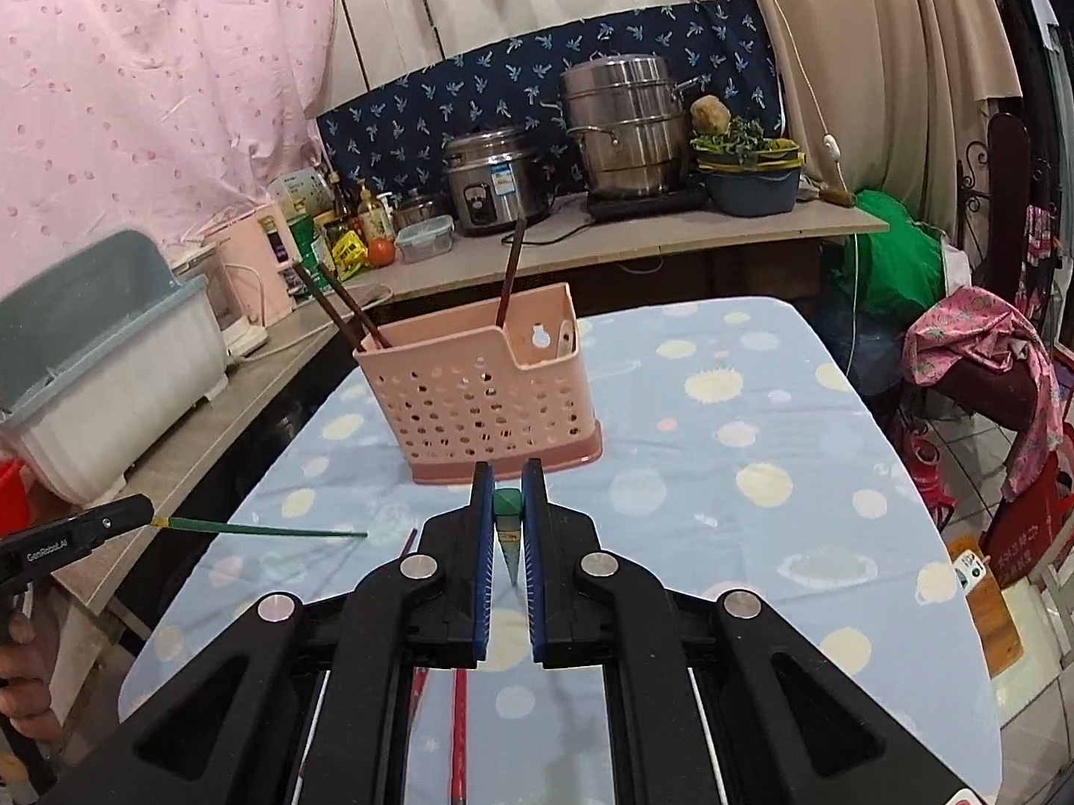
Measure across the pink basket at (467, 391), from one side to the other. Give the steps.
Real size ≈ 15.5 cm
Opposite edges: (459, 307), (496, 475)
Size in pixels = √((496 − 459)² + (475 − 307)²) = 172 px
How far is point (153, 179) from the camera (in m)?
0.716
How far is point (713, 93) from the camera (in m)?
1.031
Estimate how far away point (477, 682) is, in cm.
24.2
